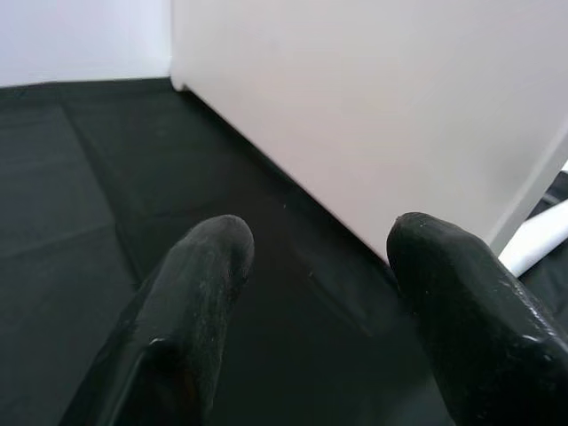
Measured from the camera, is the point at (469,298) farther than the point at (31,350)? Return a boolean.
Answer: false
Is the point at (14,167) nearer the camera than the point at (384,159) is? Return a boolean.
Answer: false
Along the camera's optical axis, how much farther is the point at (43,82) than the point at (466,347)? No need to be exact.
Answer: roughly 394mm
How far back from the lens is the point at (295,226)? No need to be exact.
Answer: roughly 325mm
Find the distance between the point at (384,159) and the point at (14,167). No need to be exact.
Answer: roughly 351mm
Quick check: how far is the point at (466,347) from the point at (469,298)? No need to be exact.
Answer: roughly 9mm
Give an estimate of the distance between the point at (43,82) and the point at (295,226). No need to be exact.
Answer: roughly 390mm
